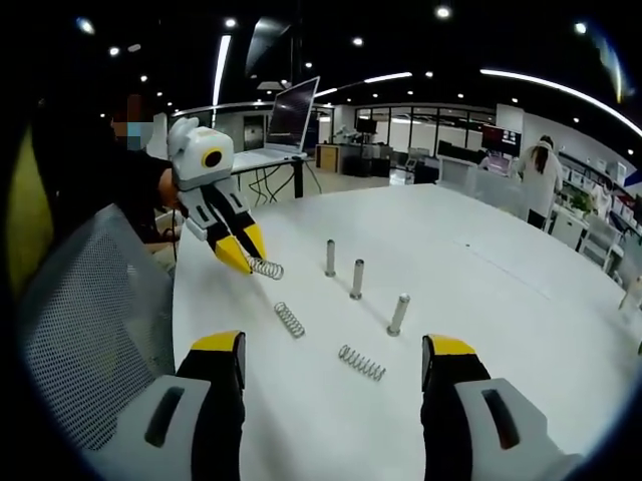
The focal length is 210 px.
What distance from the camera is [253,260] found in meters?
0.22

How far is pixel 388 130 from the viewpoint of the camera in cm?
544.1

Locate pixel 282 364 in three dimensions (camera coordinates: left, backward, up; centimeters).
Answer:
(4.8, -19.2, -12.3)

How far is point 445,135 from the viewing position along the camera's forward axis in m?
4.57

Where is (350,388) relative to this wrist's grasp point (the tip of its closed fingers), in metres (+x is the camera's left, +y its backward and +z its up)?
(-0.017, -0.045, -0.076)

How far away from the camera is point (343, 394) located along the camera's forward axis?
0.540ft

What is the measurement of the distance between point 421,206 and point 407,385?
2.014 ft

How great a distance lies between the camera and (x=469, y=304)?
267mm

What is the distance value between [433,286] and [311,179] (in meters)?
4.11

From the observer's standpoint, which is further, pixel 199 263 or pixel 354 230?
pixel 354 230

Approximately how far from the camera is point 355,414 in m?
0.14

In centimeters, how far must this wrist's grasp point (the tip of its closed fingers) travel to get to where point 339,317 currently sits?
13.4

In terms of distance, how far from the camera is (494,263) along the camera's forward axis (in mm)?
366

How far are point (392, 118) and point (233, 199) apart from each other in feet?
21.45

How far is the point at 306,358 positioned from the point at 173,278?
0.29 metres

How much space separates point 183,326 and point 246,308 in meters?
0.10

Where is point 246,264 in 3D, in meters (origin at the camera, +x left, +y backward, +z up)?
(0.089, -0.216, -0.020)

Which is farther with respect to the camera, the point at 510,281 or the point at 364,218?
the point at 364,218

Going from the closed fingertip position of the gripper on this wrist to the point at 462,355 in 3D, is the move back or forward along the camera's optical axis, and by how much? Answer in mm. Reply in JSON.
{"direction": "back", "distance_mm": 54}

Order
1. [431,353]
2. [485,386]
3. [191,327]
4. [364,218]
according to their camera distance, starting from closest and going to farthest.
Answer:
[485,386]
[431,353]
[191,327]
[364,218]

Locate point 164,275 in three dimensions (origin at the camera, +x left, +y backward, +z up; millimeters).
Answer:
(287, -286, -52)

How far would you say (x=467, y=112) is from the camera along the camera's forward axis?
153.79 inches

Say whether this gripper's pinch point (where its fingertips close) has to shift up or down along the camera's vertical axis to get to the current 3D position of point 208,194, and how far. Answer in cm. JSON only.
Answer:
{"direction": "up", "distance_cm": 12.6}

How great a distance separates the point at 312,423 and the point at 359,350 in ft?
0.32

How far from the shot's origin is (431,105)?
4.43 meters

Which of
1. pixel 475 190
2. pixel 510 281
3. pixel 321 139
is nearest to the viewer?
pixel 510 281

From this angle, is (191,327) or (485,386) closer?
(485,386)
